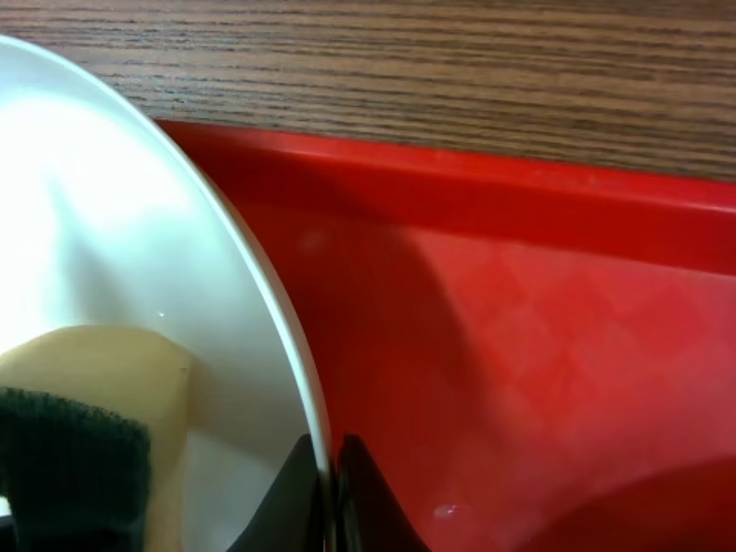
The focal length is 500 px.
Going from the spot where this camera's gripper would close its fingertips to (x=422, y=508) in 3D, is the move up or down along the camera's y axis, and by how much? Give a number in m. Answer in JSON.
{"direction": "down", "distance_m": 0.020}

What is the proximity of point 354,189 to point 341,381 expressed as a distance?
4.6 centimetres

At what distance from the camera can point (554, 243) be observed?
0.358ft

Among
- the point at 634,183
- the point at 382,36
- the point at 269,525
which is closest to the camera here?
the point at 269,525

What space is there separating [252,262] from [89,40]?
9.2 cm

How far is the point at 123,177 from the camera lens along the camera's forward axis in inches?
4.25

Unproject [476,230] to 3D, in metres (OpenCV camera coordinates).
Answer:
(0.024, -0.010, 0.111)

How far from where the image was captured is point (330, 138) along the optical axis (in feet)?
0.35

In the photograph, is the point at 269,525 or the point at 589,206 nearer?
the point at 269,525

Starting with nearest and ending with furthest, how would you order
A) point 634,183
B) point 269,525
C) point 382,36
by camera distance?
point 269,525 < point 634,183 < point 382,36

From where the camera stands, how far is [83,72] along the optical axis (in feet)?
0.33

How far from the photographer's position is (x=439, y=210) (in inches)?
4.28

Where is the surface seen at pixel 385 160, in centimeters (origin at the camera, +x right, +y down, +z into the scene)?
(0.3, -2.3, 10.1)

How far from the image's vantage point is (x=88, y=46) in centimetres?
13.2

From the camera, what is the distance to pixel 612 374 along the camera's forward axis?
10.9 centimetres

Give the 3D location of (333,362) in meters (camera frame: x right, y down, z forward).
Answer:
(-0.008, 0.021, 0.120)

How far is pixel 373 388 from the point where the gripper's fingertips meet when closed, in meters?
0.03

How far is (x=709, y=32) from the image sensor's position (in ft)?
0.34

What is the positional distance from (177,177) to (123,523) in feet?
0.23

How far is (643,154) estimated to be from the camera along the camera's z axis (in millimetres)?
108

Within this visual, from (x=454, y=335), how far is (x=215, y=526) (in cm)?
7.1

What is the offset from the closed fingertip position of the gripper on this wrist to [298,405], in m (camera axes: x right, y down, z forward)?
(-0.007, -0.008, 0.006)

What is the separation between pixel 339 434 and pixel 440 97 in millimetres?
83

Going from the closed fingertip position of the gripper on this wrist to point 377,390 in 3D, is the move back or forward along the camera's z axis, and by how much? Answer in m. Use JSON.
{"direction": "forward", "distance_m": 0.024}

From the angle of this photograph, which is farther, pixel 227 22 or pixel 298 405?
pixel 227 22

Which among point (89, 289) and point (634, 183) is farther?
point (89, 289)

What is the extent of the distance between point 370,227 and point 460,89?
1.46 inches
